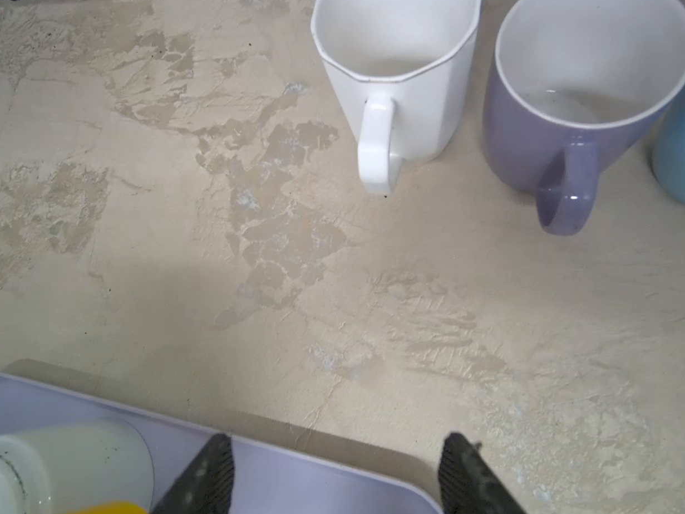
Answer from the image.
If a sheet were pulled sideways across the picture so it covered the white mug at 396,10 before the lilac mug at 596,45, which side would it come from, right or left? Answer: left
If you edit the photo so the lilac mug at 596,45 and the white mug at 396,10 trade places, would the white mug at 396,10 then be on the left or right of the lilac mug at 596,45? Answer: right
